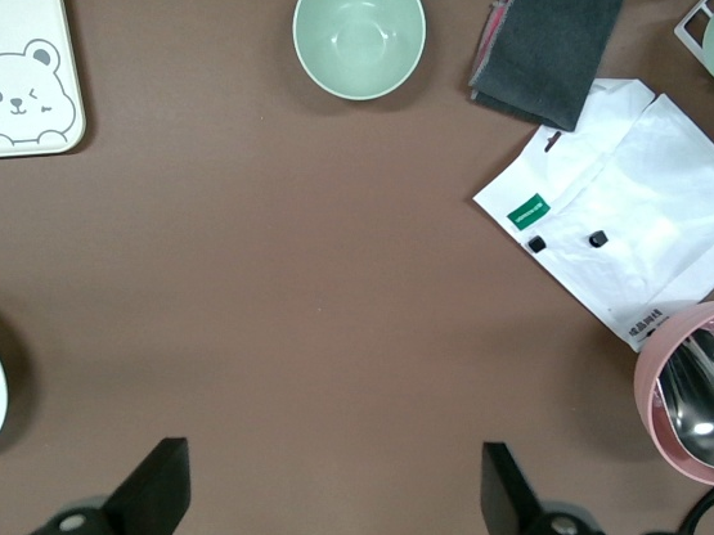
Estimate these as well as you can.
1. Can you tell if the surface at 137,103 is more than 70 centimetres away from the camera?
No
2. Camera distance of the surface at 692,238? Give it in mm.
528
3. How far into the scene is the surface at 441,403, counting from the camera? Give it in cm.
58.1
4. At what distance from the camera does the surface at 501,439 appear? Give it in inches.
23.2
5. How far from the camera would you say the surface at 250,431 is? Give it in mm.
595
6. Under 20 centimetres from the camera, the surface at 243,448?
No
